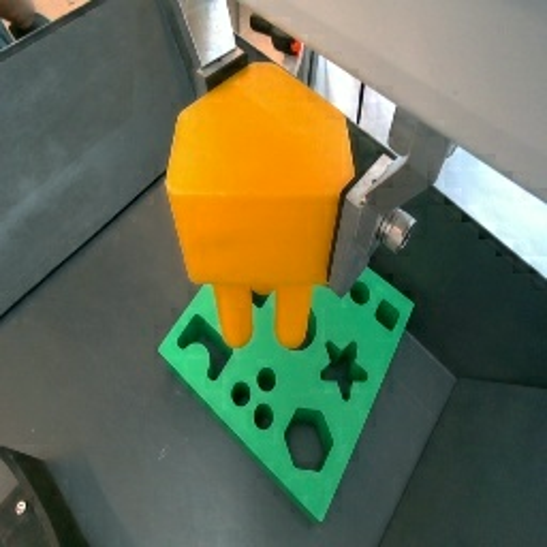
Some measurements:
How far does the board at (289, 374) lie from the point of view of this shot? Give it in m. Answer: 0.39 metres.
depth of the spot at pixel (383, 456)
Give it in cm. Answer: 40 centimetres.
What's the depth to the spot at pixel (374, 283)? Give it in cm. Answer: 44 centimetres.
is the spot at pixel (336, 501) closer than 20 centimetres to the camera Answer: No.
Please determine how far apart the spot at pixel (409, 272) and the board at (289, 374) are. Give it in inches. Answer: 7 inches.
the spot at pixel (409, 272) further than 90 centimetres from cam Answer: No.
